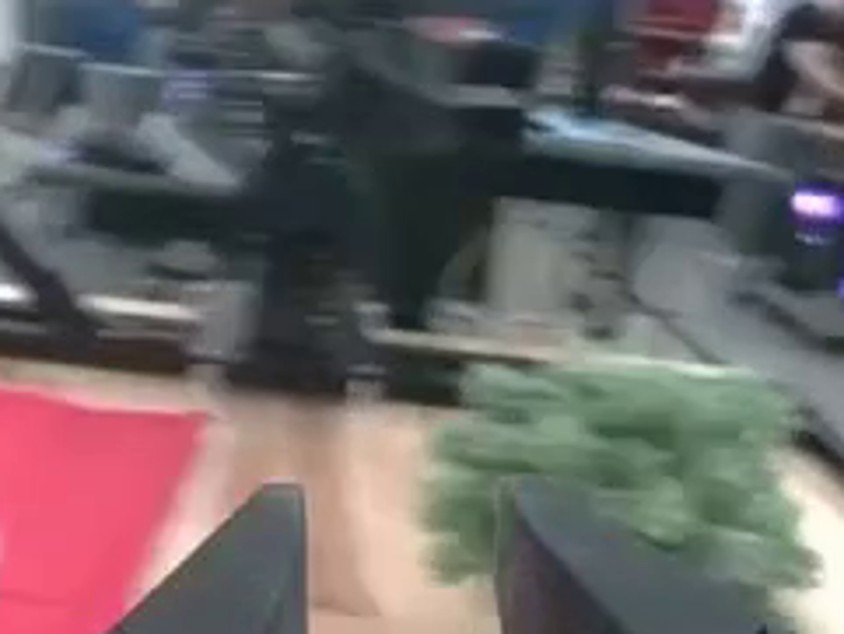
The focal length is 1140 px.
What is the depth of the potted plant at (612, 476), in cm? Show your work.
Actual span ≈ 12.3 cm
Edges: (433, 463), (779, 489)
Span in the image = √((779 - 433)² + (489 - 463)²) = 347 px
Depth = focal length · actual span / span in the image = 1140 · 12.3 / 347 = 40.4 cm
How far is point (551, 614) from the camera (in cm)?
8.7
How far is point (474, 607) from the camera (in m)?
0.51
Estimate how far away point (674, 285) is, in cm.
468.0
